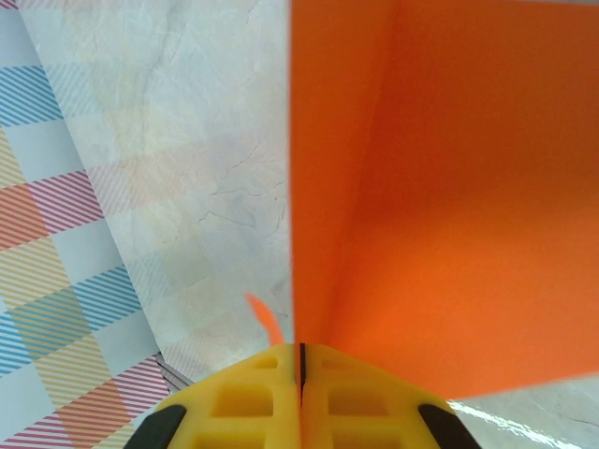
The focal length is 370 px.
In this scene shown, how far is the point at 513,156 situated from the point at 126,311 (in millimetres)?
656

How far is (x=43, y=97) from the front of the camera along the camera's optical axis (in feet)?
1.894

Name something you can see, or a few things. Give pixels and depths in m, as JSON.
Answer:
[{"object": "paper", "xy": [449, 206], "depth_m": 0.133}]

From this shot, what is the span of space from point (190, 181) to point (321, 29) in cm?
18.3

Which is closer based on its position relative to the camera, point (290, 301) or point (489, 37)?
point (489, 37)

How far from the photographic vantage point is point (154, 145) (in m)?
0.329

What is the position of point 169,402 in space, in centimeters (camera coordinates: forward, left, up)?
(6.5, 2.2, -3.1)

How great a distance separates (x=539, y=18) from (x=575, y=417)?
13.5 centimetres

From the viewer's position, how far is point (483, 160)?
119 mm

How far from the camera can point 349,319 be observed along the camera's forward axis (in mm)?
183

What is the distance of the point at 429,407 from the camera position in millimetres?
61

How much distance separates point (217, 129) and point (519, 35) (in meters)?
0.181

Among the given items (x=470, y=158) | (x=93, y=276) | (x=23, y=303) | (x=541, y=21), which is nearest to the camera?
(x=541, y=21)

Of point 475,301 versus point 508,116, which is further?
point 475,301

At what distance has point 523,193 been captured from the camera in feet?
0.376

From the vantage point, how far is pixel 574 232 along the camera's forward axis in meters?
0.109

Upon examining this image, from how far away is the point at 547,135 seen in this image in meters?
0.105

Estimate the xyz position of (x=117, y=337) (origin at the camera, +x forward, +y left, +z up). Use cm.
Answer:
(62.4, 30.3, -19.0)
